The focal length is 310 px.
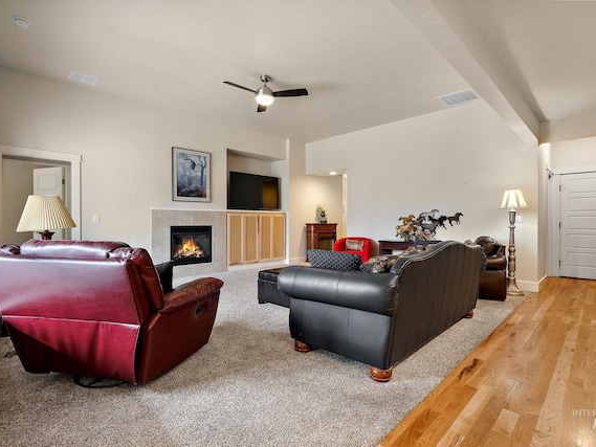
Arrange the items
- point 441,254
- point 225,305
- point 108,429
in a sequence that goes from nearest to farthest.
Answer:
1. point 108,429
2. point 441,254
3. point 225,305

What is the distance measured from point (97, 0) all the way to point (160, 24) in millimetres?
507

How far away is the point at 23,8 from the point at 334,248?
18.1ft

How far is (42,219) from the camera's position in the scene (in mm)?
3060

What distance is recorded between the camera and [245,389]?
6.26 feet

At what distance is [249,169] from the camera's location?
297 inches

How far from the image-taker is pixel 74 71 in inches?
168

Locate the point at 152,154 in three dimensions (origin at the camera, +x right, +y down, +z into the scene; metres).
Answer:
(-2.53, -1.21, 5.56)

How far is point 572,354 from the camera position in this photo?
2.30m

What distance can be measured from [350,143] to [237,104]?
2.74 m

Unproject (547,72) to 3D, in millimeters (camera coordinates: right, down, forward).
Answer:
(2773, -1677, 3312)

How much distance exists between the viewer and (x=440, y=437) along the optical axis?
144cm

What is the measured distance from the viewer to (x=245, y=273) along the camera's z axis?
6.20 m

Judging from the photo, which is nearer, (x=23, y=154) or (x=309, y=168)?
(x=23, y=154)

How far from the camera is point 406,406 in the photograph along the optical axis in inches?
66.6

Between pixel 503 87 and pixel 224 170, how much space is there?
4.99 meters

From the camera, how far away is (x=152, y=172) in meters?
5.57

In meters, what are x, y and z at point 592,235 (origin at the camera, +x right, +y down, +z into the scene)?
(5.33, 0.21, 5.35)

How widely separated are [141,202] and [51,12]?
2.95 meters

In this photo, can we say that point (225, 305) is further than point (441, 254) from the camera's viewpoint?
Yes

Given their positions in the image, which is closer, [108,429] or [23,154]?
[108,429]

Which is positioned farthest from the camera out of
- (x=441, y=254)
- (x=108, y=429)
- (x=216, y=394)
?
(x=441, y=254)

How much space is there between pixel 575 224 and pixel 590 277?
99 centimetres
